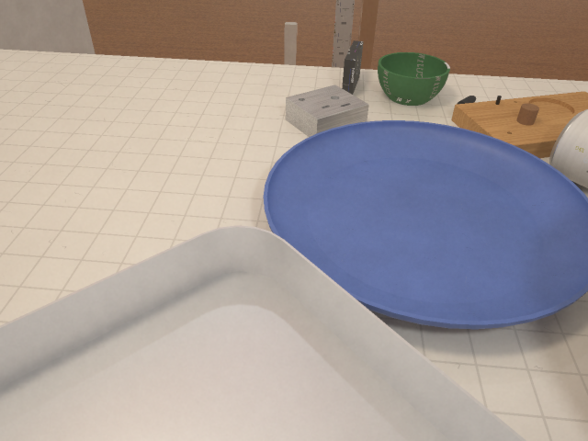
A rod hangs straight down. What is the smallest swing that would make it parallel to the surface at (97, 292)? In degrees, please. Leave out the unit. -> 0
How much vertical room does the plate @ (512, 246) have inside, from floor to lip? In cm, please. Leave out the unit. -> 2.3
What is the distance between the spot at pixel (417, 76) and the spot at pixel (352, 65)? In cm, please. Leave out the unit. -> 10.3
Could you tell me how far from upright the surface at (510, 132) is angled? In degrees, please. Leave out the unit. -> 90
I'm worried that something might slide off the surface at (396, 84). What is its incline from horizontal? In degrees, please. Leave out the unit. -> 81
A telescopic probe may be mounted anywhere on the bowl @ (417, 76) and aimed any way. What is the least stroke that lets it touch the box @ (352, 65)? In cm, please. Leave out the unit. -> 2.6
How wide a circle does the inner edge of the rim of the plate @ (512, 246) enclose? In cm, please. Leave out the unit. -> 26.3
